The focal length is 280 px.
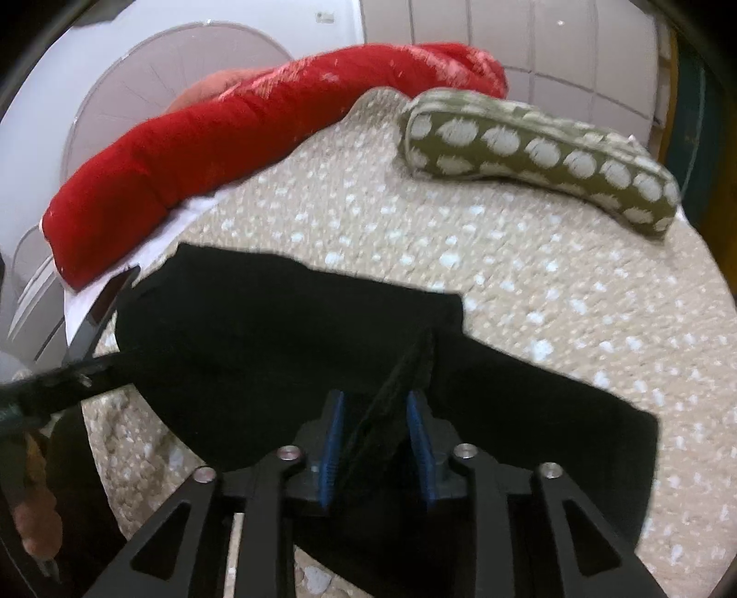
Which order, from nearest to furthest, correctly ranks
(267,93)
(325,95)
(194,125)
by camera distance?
(194,125)
(267,93)
(325,95)

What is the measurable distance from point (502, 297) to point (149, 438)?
273mm

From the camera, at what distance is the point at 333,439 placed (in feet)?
0.28

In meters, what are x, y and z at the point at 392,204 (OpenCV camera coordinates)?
(0.024, -0.133, 0.288)

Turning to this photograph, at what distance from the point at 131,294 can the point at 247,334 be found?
15.8 centimetres

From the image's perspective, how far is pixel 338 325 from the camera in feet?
0.49

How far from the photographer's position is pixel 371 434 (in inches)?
4.77

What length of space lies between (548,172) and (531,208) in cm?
5.7

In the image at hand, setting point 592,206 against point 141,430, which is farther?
point 592,206

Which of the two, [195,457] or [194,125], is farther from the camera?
[194,125]

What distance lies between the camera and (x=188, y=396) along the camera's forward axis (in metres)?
0.15

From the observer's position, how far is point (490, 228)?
0.24 meters

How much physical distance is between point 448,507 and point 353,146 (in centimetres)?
52.2

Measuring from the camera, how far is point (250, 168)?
0.41 meters

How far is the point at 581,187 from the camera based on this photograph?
24.4 centimetres

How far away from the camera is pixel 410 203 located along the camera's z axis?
0.938 feet

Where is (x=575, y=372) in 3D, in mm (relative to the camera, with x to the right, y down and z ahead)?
(131, 29, 146)
